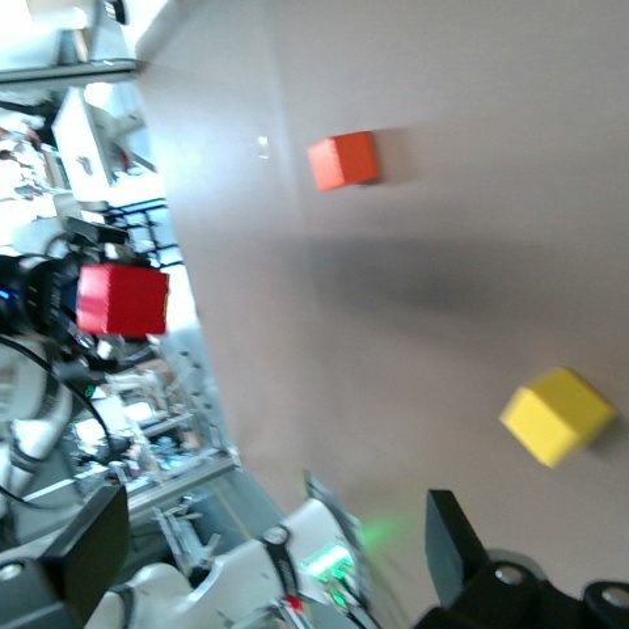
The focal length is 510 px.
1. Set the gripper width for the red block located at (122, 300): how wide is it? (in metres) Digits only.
0.055
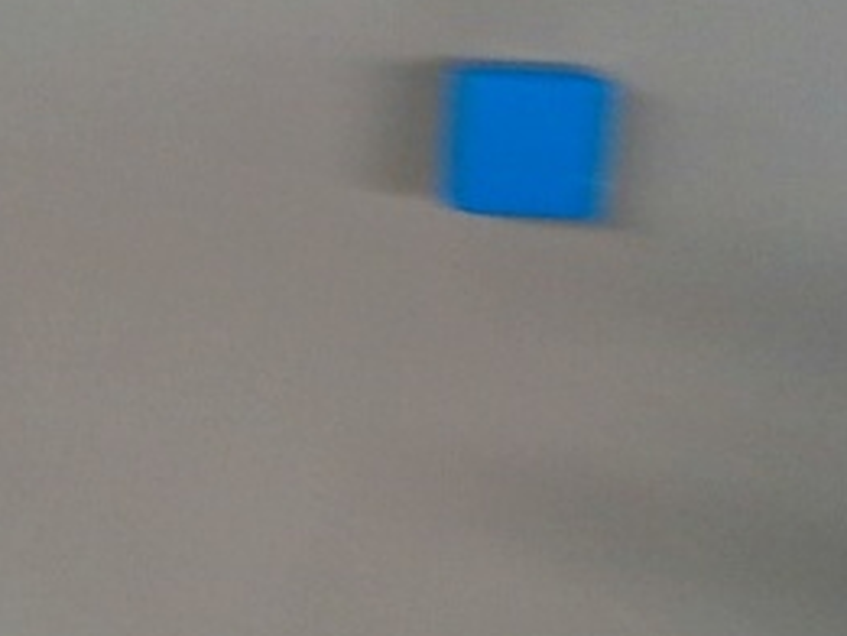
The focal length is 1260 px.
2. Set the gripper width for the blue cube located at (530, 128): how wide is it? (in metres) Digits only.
0.054
